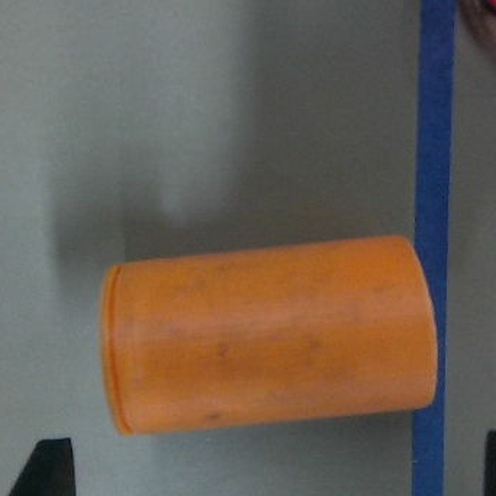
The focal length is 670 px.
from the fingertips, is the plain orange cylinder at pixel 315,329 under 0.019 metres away nope
